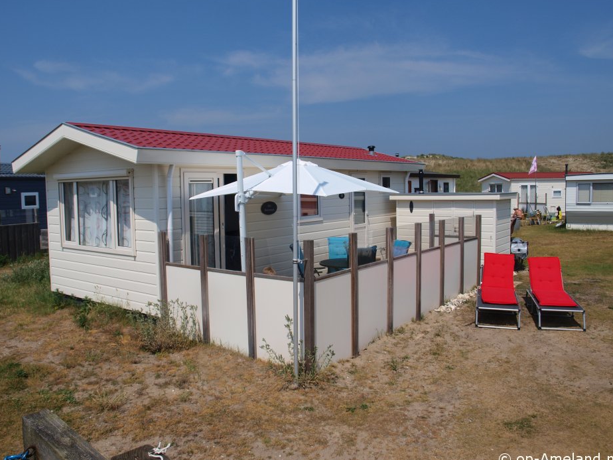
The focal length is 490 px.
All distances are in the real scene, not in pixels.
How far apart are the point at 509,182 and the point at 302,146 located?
22.1m

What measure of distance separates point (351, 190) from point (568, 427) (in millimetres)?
3549

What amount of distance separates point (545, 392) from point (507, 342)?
1.63 m

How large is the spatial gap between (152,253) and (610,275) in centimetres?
956

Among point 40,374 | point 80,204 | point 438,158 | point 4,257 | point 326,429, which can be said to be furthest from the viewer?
point 438,158

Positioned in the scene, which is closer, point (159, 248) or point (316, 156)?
point (159, 248)

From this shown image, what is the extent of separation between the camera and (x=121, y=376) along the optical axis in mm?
5355

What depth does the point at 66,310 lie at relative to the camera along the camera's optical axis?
8063 mm

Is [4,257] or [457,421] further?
[4,257]

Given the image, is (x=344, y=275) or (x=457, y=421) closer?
(x=457, y=421)

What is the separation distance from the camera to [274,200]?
8091mm

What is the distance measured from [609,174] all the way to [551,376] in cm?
1733

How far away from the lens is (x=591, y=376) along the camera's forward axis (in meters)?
5.16

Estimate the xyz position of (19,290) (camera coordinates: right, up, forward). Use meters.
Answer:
(-5.59, -1.18, 9.47)

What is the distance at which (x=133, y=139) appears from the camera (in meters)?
6.68

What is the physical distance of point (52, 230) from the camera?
854cm

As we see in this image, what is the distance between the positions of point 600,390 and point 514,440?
61.7 inches

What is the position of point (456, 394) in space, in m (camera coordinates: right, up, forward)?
(1.48, -1.62, 4.81)

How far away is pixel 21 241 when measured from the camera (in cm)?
1385

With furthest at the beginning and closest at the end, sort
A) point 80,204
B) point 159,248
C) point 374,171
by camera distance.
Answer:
point 374,171 → point 80,204 → point 159,248

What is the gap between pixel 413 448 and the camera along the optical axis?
3.77 meters

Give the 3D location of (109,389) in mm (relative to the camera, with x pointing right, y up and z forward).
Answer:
(-2031, -1644, 5023)

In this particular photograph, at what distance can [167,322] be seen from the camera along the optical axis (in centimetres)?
629
